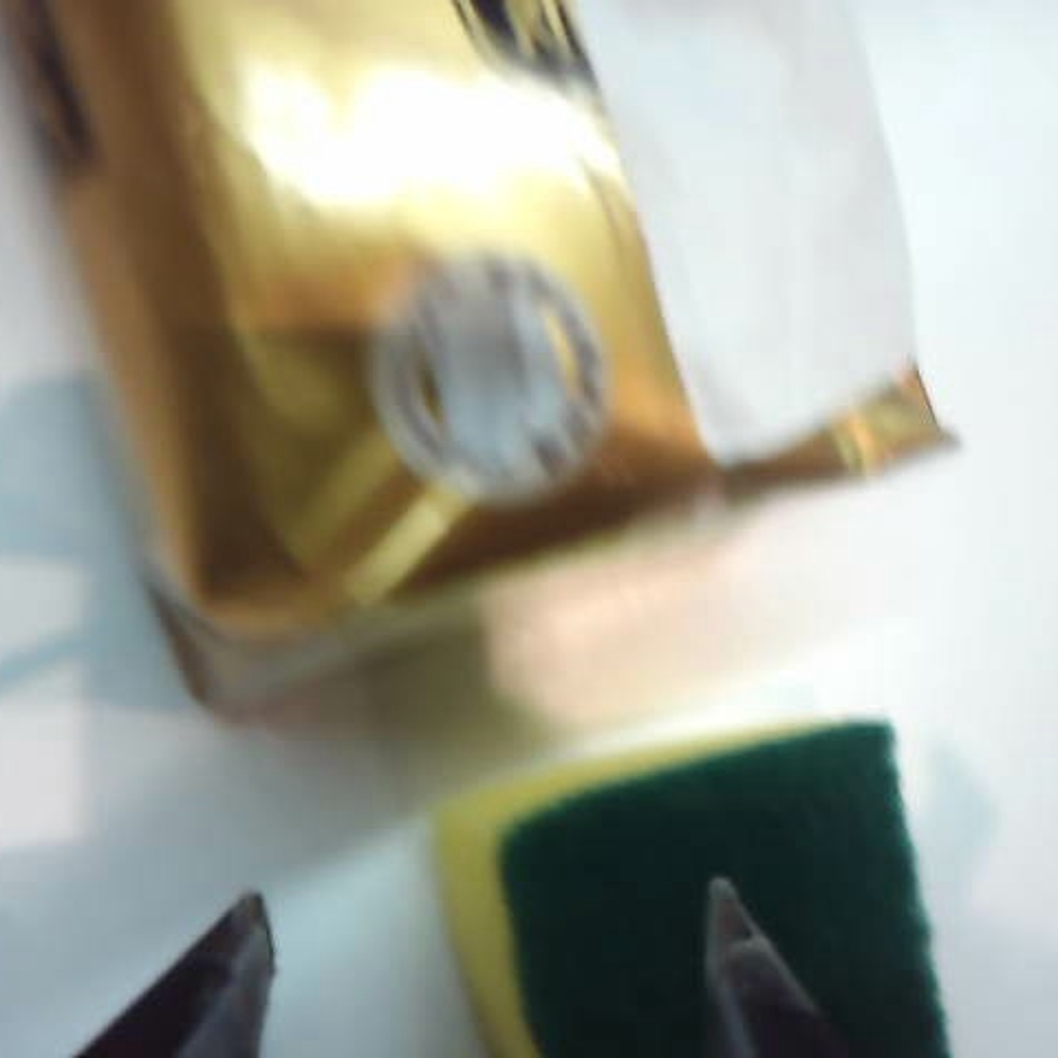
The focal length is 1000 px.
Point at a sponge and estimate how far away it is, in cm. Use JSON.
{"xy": [578, 869], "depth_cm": 12.9}
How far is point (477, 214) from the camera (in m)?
0.099
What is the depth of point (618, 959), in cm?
13.0
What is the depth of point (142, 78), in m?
0.095
